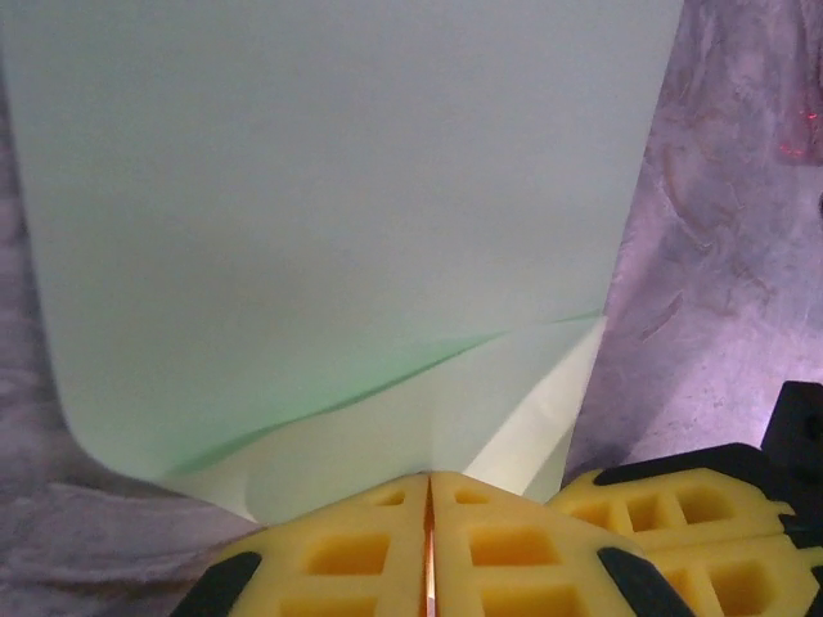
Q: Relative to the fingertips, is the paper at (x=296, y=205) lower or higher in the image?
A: Higher
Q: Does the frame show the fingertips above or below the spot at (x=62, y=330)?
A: Below
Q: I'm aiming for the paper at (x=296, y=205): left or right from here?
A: Left
